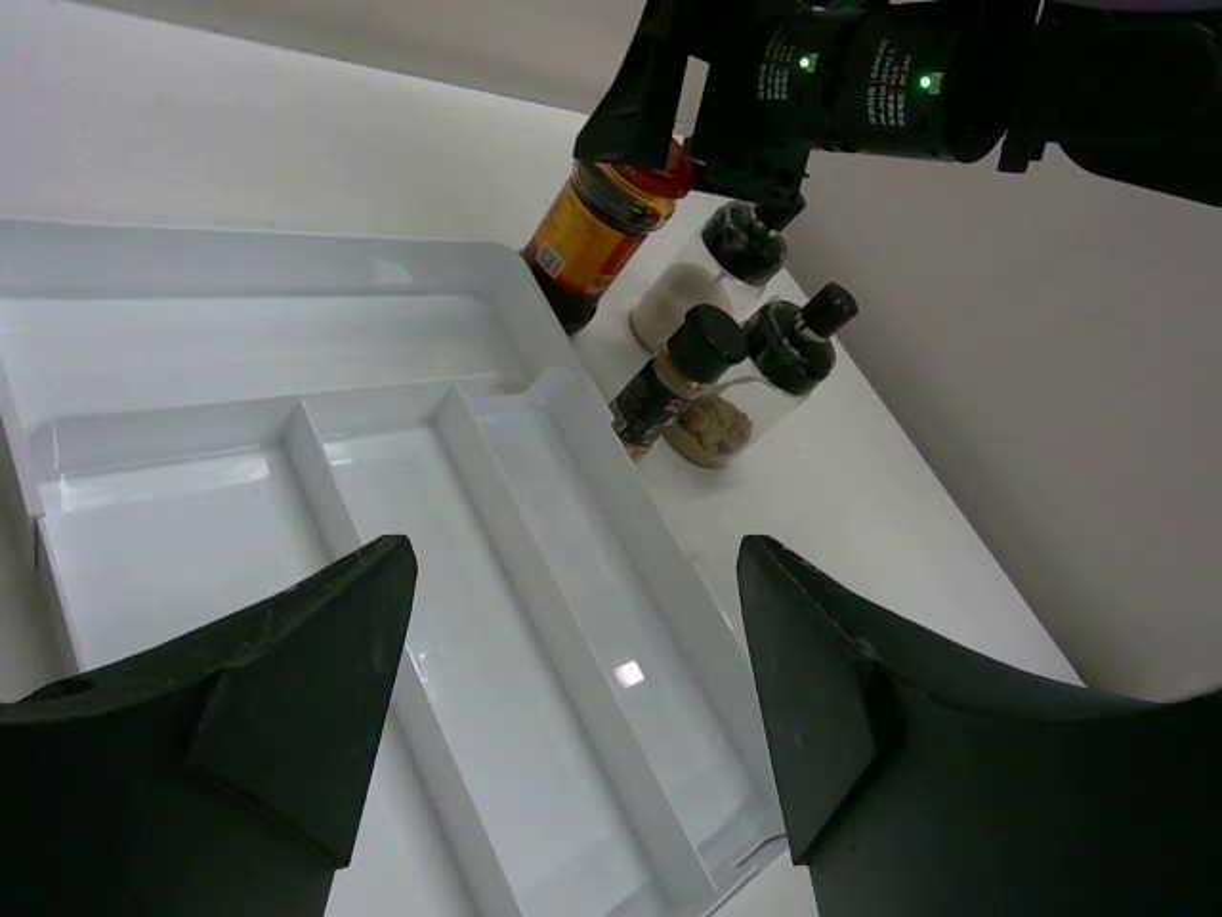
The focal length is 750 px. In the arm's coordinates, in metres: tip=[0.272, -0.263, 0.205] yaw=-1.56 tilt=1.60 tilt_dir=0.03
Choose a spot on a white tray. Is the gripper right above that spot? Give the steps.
White tray: pixel (235, 405)
Going straight down, the gripper lands at: (319, 803)
Gap right in the picture ≈ -0.078 m
Gap up in the picture ≈ 0.133 m
Picture right, in the arm's axes = (cos(yaw), sin(yaw)) = (cos(-1.56), sin(-1.56)) = (0.011, -1.000)
Picture up, in the arm's axes = (-sin(yaw), cos(yaw)) = (1.000, 0.011)
Move = gap right × picture right + gap up × picture up = -0.078 × (0.011, -1.000) + 0.133 × (1.000, 0.011) = (0.132, 0.079) m
New position = tip + move = (0.272, -0.263) + (0.132, 0.079) = (0.404, -0.184) m
Distance to move = √(0.132² + 0.079²) = 0.154 m
Lined up (within 0.02 m)? 0.154 ≥ 0.02, so no
